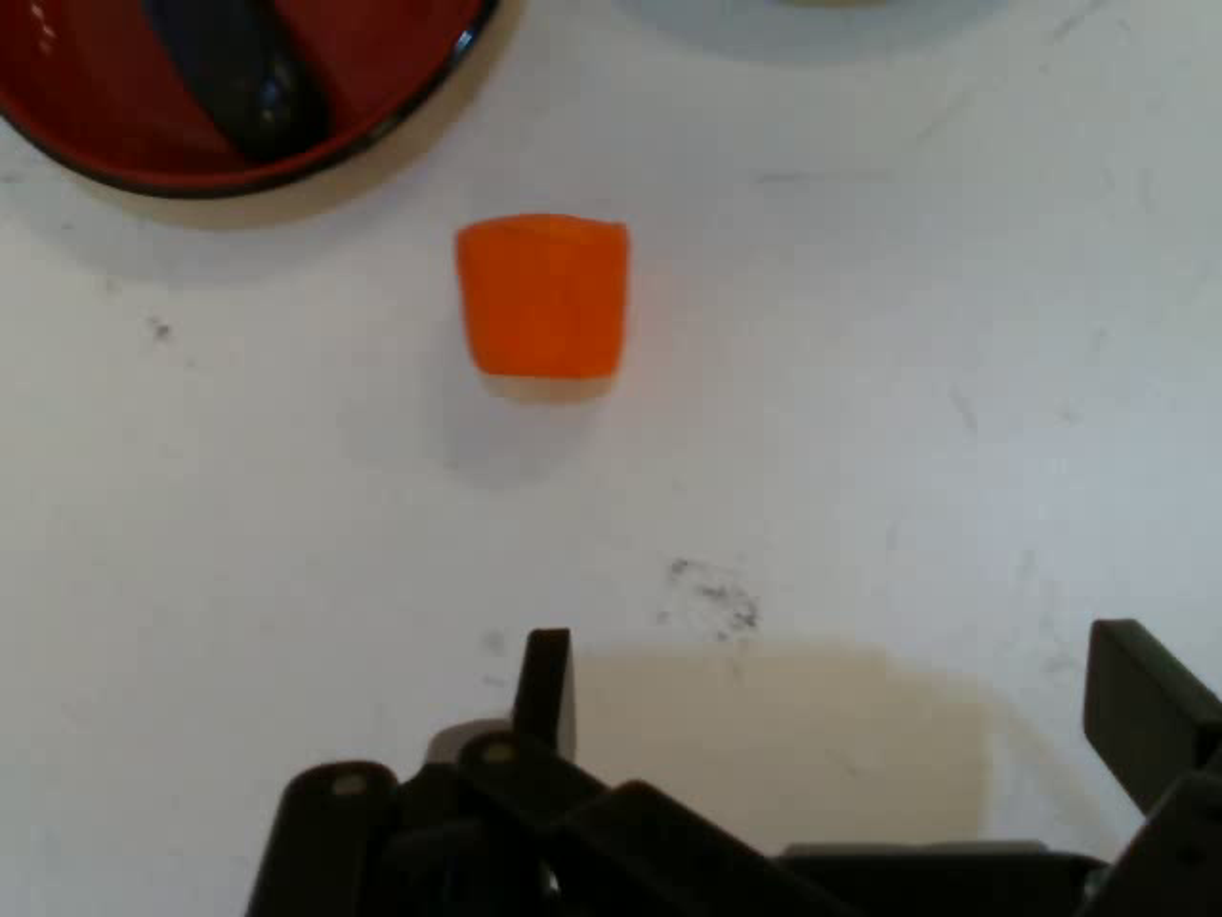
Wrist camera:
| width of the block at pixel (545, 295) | 2.1in. |
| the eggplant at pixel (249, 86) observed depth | 15.7in. |
